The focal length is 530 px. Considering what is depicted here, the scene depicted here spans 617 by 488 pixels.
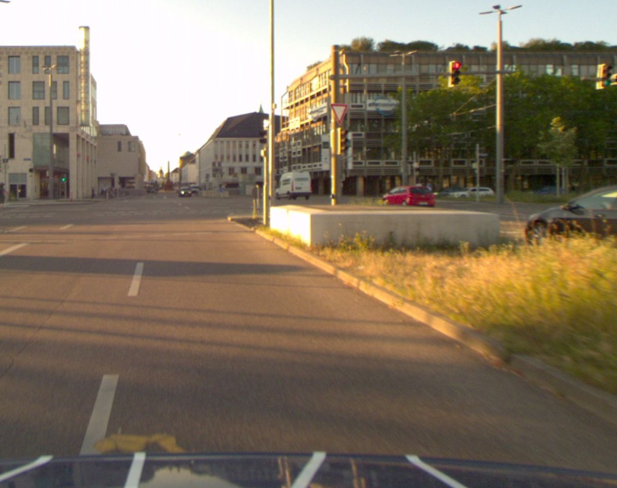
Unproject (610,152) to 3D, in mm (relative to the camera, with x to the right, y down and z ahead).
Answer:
(35382, -11957, 80445)

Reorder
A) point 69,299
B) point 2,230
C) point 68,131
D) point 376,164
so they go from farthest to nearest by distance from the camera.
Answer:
point 376,164 → point 68,131 → point 2,230 → point 69,299

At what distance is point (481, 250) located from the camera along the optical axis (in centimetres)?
1199

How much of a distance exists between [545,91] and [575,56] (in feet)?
59.6

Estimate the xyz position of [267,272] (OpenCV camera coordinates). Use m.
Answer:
(-0.81, 0.51, 9.79)

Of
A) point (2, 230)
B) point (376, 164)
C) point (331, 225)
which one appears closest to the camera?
point (331, 225)

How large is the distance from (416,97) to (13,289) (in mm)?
69764

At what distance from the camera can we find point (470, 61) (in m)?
85.7

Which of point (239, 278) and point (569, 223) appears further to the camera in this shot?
point (569, 223)

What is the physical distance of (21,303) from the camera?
269 inches

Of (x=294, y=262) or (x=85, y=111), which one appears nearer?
(x=294, y=262)

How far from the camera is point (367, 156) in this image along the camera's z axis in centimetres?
8052

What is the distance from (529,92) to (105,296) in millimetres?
75914

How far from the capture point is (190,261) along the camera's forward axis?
10790 millimetres

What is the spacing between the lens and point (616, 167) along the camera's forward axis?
93.5 meters

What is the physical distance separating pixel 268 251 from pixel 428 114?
68.0m

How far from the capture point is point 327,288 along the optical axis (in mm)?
8606

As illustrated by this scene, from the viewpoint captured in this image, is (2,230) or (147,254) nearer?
(147,254)

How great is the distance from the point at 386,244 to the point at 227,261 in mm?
3133

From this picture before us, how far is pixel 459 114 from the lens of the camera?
241 ft

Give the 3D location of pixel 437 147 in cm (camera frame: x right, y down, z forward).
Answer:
(1765, -1464, 8813)

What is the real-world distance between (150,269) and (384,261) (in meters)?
4.33

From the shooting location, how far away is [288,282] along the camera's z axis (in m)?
8.93
